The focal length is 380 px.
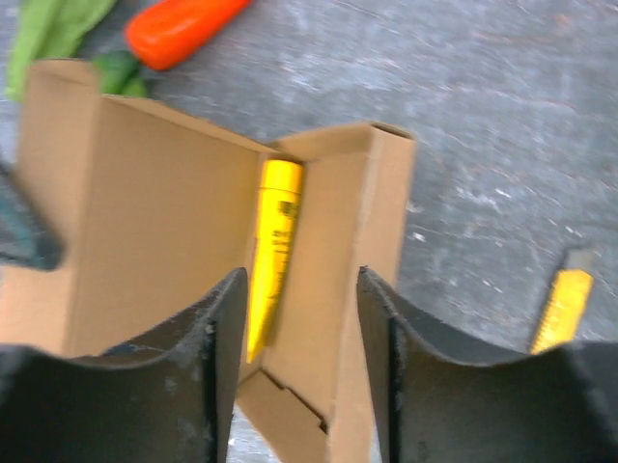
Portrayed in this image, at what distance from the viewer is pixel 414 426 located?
0.07m

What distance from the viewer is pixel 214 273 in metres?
0.28

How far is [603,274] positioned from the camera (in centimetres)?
29.2

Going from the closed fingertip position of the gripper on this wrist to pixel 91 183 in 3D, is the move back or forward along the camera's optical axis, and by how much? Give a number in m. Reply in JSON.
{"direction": "forward", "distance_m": 0.034}

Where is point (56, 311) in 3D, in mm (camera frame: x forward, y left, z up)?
(187, 126, -40)

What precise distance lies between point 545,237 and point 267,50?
11.17 inches

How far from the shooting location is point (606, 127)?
0.981 ft

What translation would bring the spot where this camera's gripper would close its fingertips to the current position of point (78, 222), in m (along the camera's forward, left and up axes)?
(0.034, 0.110, 0.023)

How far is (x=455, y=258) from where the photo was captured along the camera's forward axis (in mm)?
306

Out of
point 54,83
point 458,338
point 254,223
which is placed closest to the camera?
point 458,338

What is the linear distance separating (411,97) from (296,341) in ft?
0.73

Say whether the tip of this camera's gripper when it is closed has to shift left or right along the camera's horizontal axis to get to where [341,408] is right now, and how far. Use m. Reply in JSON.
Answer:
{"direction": "right", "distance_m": 0.019}

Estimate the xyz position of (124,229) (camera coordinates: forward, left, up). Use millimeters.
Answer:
(205, 100, 2)

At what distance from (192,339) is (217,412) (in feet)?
0.08

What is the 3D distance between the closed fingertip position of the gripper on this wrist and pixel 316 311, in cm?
13.5

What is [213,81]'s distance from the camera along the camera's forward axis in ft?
1.12

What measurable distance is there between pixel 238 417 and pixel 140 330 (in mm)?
139

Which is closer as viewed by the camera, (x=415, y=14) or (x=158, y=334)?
(x=158, y=334)

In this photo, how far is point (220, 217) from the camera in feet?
0.89

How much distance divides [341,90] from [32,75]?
0.23 metres

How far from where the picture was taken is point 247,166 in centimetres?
28.8

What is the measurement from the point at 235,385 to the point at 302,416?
16.9 cm

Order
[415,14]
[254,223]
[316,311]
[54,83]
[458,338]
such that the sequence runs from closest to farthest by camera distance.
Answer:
[458,338], [54,83], [316,311], [254,223], [415,14]

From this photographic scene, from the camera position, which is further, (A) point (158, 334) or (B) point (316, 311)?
(B) point (316, 311)

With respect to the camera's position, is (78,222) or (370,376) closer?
(370,376)

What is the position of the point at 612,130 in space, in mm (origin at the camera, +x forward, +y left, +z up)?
(298, -244, 81)

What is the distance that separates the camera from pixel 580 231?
296 mm
